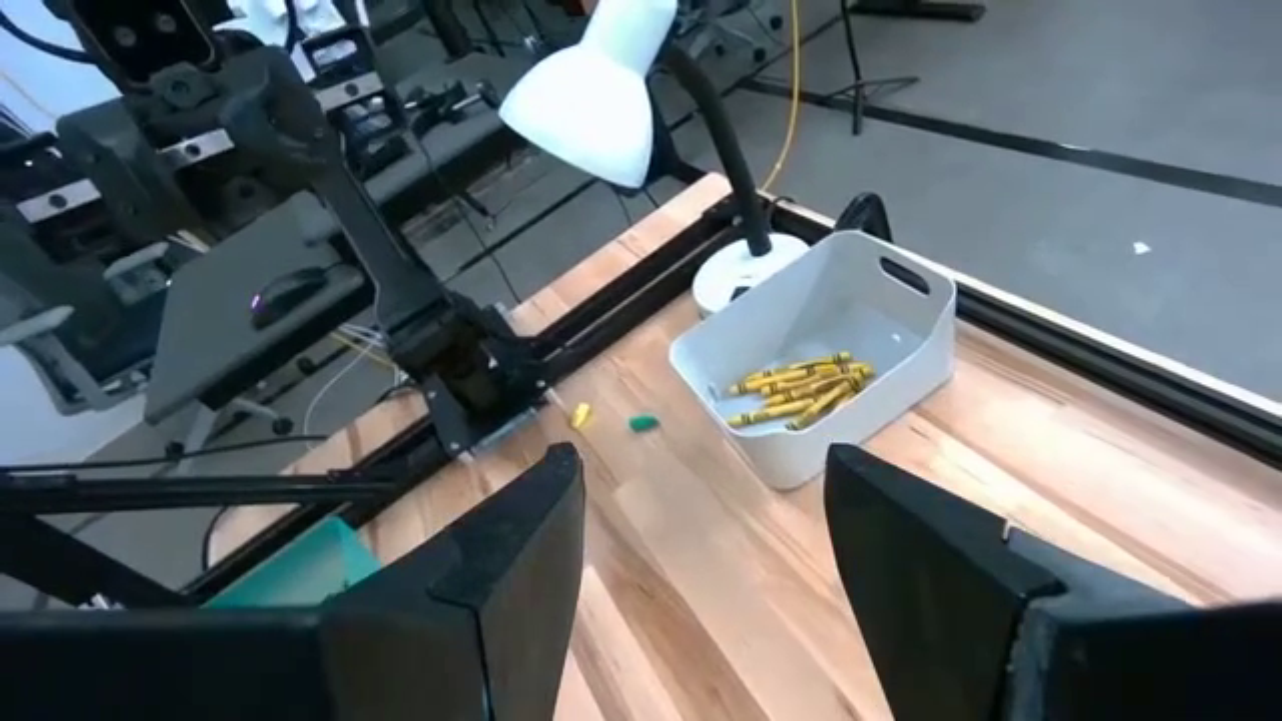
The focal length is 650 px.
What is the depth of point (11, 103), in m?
2.277
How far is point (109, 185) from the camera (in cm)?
29.0
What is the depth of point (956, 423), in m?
0.473
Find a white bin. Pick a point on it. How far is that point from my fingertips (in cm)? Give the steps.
Where the fingertips would meet: pixel (716, 471), depth ≈ 10.9 cm
White bin: pixel (838, 303), depth ≈ 58.4 cm
Forward = object depth - fingertip depth = 58.4 - 10.9 = 47.5 cm
Right of the fingertips ≈ 15.6 cm
Down from the fingertips ≈ -7.0 cm
Total distance = √(forward² + right² + down²) = √(47.5² + 15.6² + (-7.0)²) = 50.5 cm
